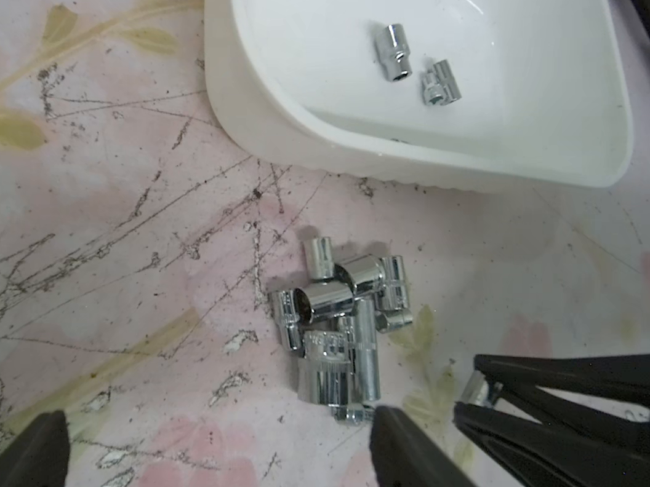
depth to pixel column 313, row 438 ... 0.206 m
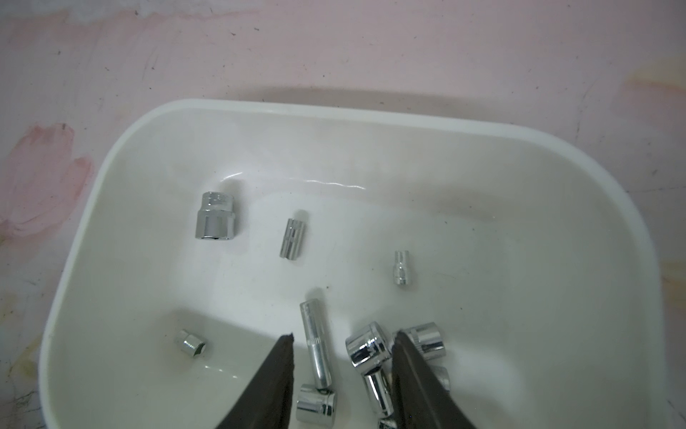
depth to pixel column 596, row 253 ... 0.094 m
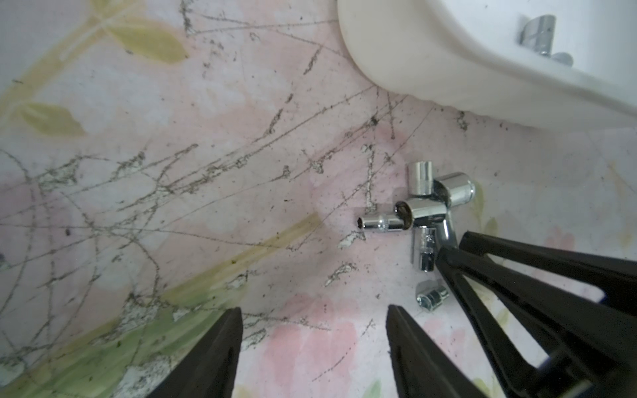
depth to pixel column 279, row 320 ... 0.119 m
